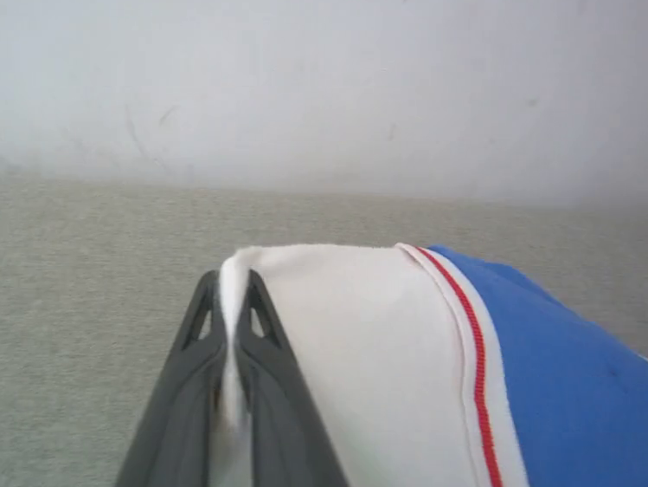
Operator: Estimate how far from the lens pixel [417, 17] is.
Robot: around 34.4 centimeters
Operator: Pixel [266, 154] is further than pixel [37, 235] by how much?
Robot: around 16.9 centimeters
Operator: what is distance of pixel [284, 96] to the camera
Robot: around 38.3 centimeters
